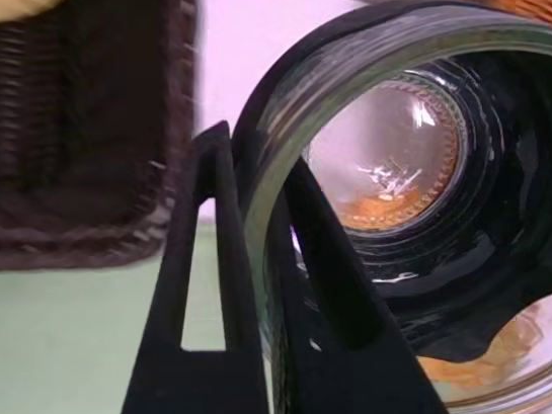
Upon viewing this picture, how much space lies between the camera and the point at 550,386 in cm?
13.2

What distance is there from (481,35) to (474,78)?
0.094 ft

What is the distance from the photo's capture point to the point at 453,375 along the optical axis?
0.135 metres

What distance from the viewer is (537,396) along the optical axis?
0.132m

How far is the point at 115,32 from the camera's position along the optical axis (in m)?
0.297

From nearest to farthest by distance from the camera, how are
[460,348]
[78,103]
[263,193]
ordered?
[263,193] < [460,348] < [78,103]

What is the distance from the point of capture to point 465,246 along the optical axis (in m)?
0.143

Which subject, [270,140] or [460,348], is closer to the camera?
[270,140]

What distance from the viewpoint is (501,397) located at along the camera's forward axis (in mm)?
131

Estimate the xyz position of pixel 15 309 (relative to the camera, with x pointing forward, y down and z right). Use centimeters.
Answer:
(30.7, 5.0, -12.7)

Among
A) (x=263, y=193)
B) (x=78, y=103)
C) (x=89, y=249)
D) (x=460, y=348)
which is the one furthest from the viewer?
(x=78, y=103)

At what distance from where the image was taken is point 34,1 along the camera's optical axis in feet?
1.028

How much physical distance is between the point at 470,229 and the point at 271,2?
1.032ft

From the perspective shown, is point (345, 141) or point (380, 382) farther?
point (345, 141)

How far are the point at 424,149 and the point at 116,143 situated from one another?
0.177m

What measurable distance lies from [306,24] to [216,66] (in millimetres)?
78

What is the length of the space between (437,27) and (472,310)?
0.059 meters

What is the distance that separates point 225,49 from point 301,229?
0.322m

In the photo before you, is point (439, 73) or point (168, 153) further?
point (168, 153)

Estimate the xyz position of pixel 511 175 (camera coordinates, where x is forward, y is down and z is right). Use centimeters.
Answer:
(14.0, -0.7, 4.8)

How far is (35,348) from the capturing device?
1.015 ft

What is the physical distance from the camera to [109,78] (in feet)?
0.979

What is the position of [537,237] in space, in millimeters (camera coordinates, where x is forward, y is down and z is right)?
(137, 6, 51)
